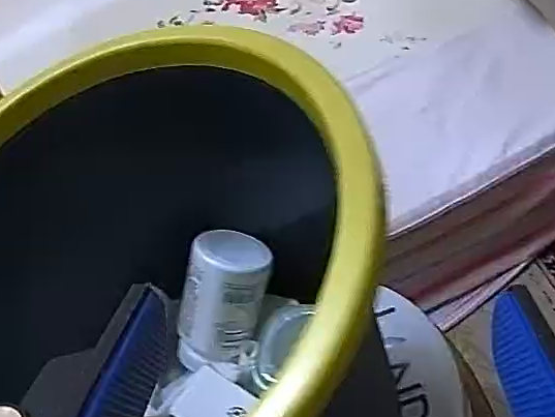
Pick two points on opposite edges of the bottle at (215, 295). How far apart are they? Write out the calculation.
Actual size ≈ 4.5 cm
Opposite edges: (183, 289), (261, 305)
Apparent size = √((261 - 183)² + (305 - 289)²) = 80 px
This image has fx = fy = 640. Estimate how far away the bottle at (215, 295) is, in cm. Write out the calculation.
Distance from the camera = focal length · actual size / apparent size = 640 · 4.5 / 80 = 36.0 cm
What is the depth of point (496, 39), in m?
0.911
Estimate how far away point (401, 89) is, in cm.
90.3
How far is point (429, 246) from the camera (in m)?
0.793
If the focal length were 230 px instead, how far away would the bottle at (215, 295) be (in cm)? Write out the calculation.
Distance from the camera = focal length · actual size / apparent size = 230 · 4.5 / 80 = 12.9 cm
